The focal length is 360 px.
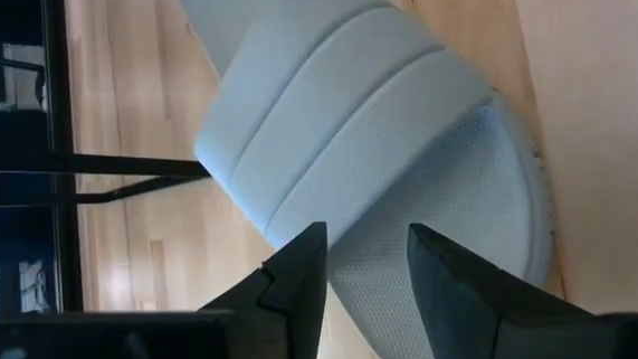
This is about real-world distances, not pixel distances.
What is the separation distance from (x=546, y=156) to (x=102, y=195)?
393 millimetres

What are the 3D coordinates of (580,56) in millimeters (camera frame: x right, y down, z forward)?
(90, -42, 118)

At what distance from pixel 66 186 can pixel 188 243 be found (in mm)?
257

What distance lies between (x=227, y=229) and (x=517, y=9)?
20.2cm

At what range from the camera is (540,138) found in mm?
127

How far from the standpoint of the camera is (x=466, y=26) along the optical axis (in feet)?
0.47

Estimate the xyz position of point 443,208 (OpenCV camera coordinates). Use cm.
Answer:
(4.5, 1.1, 13.0)

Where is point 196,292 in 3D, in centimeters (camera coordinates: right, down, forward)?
(-8.9, 8.2, 26.8)

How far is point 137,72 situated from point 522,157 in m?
0.32

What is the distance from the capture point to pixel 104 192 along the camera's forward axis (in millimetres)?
374

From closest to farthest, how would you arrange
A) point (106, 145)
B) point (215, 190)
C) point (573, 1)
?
1. point (573, 1)
2. point (215, 190)
3. point (106, 145)

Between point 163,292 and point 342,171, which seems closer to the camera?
point 342,171

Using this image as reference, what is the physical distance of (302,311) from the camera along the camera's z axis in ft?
0.22

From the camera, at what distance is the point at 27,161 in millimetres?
188

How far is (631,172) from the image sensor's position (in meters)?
0.11

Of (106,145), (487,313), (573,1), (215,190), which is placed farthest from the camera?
(106,145)

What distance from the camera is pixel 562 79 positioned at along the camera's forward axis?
0.400 feet

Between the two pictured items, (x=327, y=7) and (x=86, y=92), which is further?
(x=86, y=92)

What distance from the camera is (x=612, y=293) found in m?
0.11

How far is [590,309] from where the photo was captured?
0.386 feet

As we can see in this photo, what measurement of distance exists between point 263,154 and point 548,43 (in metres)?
0.11

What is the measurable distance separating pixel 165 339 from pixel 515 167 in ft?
0.38

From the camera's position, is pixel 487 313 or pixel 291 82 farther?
pixel 291 82
